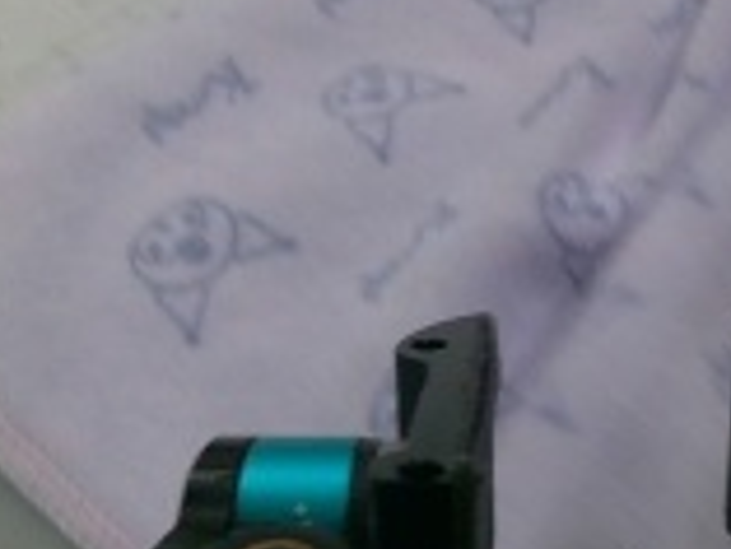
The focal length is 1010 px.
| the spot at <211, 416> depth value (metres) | 0.175 |
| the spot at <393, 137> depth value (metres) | 0.213 |
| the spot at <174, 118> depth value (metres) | 0.210 |
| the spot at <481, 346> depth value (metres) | 0.102 |
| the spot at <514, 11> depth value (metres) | 0.237 |
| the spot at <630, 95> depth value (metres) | 0.220 |
